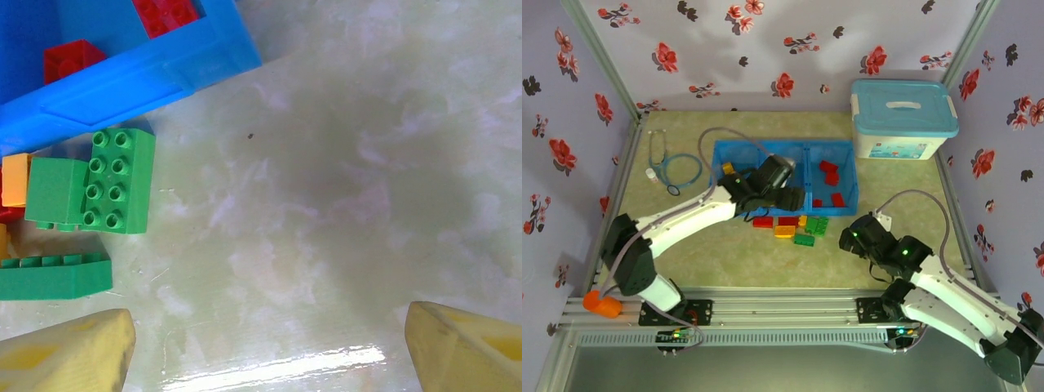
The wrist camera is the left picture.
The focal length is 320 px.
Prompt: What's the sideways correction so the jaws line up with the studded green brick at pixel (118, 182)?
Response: Left: 3.5 in

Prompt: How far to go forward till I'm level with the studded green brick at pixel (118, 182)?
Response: About 4.1 in

